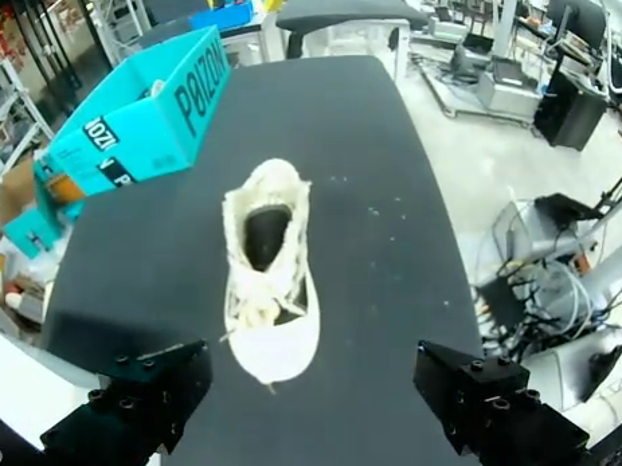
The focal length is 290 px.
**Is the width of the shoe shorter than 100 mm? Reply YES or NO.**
YES

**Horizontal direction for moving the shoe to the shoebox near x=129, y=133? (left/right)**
left

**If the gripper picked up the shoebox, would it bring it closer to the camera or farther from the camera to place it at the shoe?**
closer

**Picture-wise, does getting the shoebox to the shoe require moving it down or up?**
down

